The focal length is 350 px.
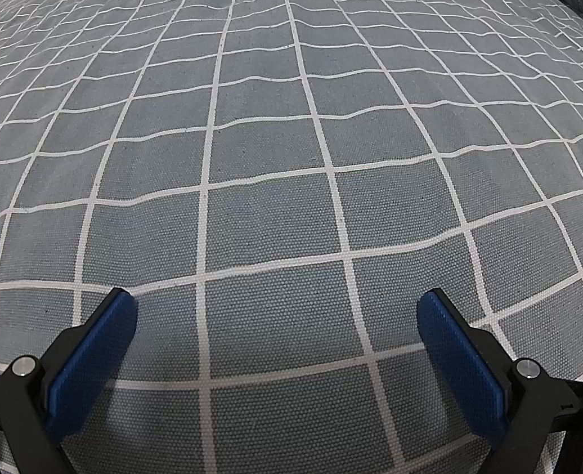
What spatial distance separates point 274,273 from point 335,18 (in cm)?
23.0

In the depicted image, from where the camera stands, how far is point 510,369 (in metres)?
0.067

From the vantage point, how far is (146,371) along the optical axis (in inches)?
3.89

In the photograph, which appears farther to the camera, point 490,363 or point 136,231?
point 136,231

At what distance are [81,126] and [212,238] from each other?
0.110 metres

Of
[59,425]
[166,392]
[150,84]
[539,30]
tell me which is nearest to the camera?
[59,425]

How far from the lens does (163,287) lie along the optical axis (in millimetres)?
115

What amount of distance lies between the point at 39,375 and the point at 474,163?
0.179m

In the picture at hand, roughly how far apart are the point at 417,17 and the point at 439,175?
21.7 cm

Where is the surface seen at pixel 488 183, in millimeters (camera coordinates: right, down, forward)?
(90, -22, 141)

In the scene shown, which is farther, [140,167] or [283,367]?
[140,167]

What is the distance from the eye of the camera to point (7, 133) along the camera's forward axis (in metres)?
0.158

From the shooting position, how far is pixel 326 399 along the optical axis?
0.097 metres

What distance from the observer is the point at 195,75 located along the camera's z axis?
0.186 m

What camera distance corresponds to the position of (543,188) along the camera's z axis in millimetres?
140

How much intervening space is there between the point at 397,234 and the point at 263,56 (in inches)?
5.65

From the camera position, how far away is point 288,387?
99 millimetres

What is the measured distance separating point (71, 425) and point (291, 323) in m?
0.072

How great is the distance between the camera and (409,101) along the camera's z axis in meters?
0.173

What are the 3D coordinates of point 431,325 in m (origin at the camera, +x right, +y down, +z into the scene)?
(0.042, 0.027, 0.098)

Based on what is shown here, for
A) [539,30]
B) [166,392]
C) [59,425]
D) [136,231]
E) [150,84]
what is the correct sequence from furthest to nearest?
[539,30] > [150,84] > [136,231] > [166,392] > [59,425]

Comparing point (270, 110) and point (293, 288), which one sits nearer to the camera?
point (293, 288)

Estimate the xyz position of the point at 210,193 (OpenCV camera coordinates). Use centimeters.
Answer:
(-3.2, -1.7, 13.6)
